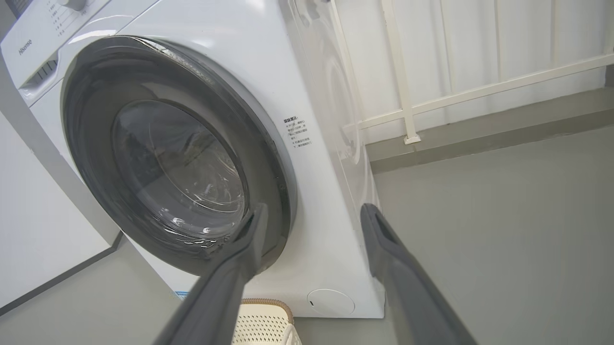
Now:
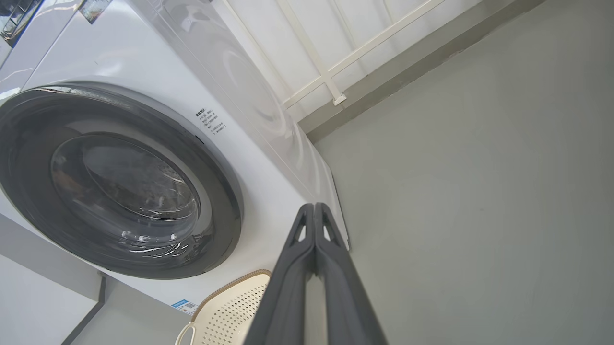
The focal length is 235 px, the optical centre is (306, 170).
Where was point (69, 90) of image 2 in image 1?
[163, 49]
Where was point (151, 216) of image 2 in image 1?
[195, 201]
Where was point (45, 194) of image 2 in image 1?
[101, 144]
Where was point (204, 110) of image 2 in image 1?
[295, 119]
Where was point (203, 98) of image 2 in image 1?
[300, 105]
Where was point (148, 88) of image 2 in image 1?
[245, 75]
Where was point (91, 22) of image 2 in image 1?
out of view
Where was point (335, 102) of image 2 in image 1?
[406, 141]
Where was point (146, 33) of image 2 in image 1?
[268, 14]
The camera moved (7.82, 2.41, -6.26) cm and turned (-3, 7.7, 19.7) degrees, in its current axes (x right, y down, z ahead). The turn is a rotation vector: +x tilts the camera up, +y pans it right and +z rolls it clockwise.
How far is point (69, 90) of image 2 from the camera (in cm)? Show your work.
Match in image 1: (163, 49)
Lens distortion: too large to triangulate
Depth ≈ 31.2 cm
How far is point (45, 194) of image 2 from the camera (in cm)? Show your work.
Match in image 1: (101, 144)
Lens distortion: too large to triangulate
Depth ≈ 43.3 cm
